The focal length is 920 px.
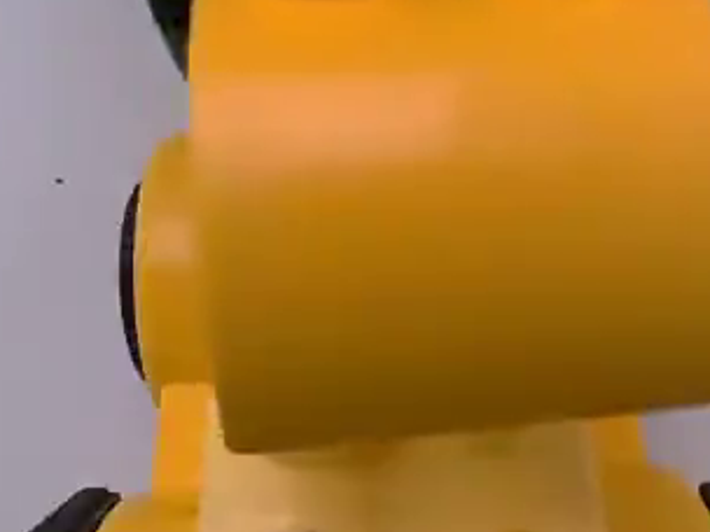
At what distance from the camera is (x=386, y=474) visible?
0.071m

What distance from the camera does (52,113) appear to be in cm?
15.6

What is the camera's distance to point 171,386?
91mm

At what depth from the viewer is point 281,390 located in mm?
54

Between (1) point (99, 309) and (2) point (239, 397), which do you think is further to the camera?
(1) point (99, 309)

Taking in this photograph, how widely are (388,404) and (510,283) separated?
1.0 centimetres

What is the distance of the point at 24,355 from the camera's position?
0.129 metres

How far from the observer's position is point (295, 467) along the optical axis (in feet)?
0.235

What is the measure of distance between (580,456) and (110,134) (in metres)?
0.106

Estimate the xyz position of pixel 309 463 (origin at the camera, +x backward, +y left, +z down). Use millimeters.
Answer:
(-72, 3, 15)

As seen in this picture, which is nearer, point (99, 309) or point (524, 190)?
point (524, 190)

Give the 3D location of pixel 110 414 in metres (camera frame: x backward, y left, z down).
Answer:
(-0.123, 0.032, 0.019)

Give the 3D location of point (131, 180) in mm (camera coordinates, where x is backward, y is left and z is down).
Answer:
(-146, 35, -14)

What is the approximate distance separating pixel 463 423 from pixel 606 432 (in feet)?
0.102

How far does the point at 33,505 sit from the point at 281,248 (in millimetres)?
79

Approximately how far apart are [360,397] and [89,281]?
0.090m

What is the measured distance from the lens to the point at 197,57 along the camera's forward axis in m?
0.053

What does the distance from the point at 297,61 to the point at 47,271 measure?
0.094 metres

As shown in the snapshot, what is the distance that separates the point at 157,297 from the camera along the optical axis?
92 mm

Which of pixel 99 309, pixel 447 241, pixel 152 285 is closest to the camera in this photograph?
pixel 447 241

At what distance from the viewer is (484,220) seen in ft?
0.168

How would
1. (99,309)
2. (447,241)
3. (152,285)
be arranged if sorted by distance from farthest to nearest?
(99,309)
(152,285)
(447,241)

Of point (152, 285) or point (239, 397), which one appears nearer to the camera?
point (239, 397)
